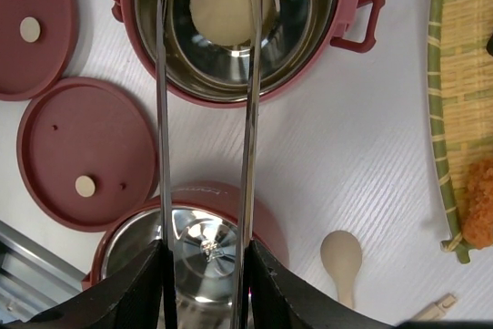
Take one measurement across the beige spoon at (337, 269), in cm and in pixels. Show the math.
True size ≈ 2.8 cm
Edge pixels: (326, 269), (358, 269)
Size in pixels = 358 − 326 = 32 px
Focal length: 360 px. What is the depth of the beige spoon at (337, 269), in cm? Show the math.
Depth = focal length × true size / size in pixels = 360 × 2.8 / 32 = 31.5 cm
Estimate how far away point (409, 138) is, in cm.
27.8
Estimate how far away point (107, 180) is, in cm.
34.2
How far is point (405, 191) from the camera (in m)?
0.289
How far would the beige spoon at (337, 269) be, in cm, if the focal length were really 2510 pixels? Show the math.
Depth = focal length × true size / size in pixels = 2510 × 2.8 / 32 = 219.6 cm
